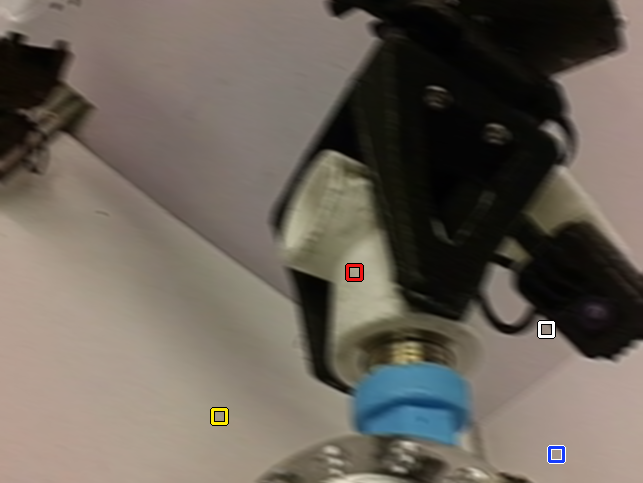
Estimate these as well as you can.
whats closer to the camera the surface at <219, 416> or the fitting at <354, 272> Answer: fitting at <354, 272>
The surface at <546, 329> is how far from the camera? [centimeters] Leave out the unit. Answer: 77.8
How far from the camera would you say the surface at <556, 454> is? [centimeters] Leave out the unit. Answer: 71.6
